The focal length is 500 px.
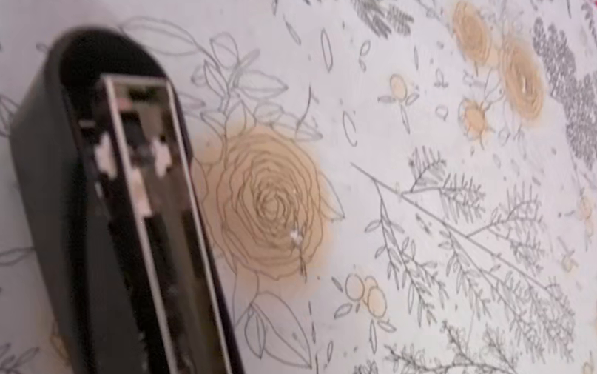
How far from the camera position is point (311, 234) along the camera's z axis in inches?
5.90

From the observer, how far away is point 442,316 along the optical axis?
0.179m

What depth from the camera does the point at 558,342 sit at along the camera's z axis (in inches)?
8.93

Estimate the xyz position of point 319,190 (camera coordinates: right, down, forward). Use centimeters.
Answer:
(0.6, 0.2, 15.7)

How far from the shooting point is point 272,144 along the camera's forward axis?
5.87 inches

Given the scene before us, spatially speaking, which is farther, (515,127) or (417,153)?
(515,127)

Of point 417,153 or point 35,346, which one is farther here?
point 417,153

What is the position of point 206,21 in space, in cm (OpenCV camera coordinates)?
(-2.5, -4.1, 14.6)

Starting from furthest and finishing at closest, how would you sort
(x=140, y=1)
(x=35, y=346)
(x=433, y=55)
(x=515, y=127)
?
(x=515, y=127)
(x=433, y=55)
(x=140, y=1)
(x=35, y=346)

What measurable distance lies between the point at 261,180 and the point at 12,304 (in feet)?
0.227

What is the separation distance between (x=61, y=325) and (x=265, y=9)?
10.5 centimetres

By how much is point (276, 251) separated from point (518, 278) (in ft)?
0.430

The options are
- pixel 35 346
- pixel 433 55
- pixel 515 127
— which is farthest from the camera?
pixel 515 127

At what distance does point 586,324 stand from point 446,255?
118mm

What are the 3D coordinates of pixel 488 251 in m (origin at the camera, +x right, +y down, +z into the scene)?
(0.080, 0.027, 0.207)

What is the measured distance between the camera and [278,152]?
0.492 feet

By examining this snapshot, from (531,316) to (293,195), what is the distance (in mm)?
136

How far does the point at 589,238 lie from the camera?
0.887ft

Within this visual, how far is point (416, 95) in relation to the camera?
0.656 ft

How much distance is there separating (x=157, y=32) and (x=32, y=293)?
2.71 inches

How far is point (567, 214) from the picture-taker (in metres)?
0.259

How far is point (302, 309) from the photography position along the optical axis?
5.54 inches

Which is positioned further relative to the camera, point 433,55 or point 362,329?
point 433,55
